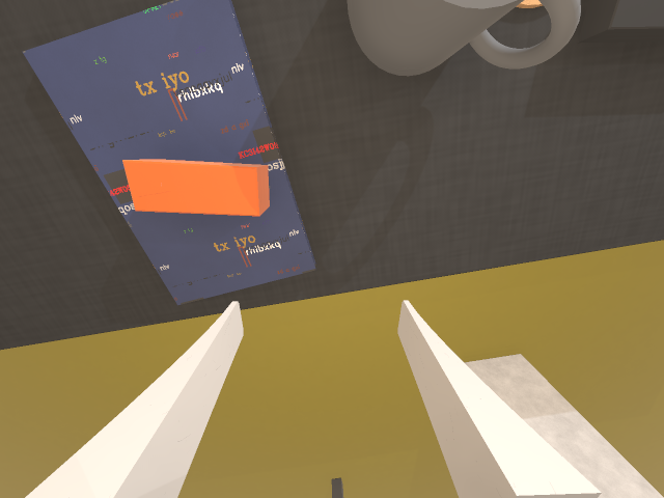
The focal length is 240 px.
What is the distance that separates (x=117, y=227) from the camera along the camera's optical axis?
8.34 inches

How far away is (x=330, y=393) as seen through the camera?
1.535 m

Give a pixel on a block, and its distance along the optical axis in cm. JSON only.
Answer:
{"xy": [198, 187], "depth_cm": 15.6}

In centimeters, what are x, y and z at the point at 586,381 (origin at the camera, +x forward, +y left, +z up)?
(158.7, -171.2, -88.9)

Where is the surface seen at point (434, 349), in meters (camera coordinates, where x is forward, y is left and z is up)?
(0.074, -0.032, -0.031)

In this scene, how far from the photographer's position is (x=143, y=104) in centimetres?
16.8

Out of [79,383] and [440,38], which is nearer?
[440,38]

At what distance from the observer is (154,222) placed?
7.87 inches

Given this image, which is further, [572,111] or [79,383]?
[79,383]

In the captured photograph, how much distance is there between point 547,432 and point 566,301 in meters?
0.689

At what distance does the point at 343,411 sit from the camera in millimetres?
1603

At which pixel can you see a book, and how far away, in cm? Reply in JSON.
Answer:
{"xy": [180, 112], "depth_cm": 17.1}

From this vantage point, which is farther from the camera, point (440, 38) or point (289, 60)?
point (289, 60)

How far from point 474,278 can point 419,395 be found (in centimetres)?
89.9

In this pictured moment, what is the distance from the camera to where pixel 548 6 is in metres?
0.109

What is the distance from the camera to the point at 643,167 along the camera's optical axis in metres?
0.210

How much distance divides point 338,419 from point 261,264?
6.026 ft

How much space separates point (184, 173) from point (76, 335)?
0.249 metres

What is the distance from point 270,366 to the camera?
4.687 feet
